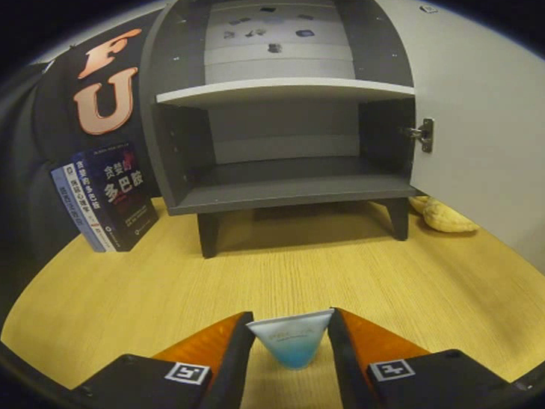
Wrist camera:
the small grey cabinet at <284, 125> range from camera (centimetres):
63
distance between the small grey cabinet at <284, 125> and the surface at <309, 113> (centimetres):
8
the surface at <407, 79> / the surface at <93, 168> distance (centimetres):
59
